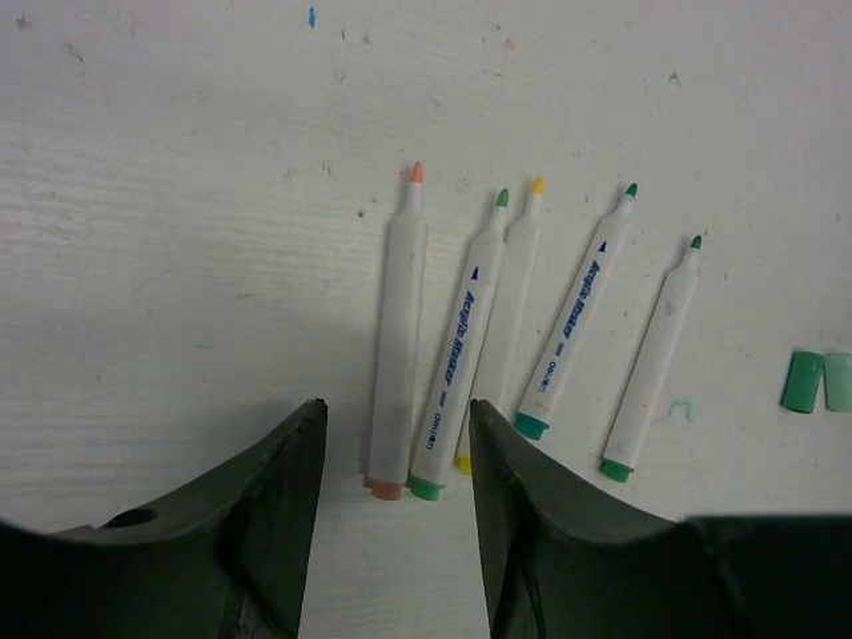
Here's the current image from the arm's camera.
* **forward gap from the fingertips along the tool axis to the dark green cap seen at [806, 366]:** 0.07 metres
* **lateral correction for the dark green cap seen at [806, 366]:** right
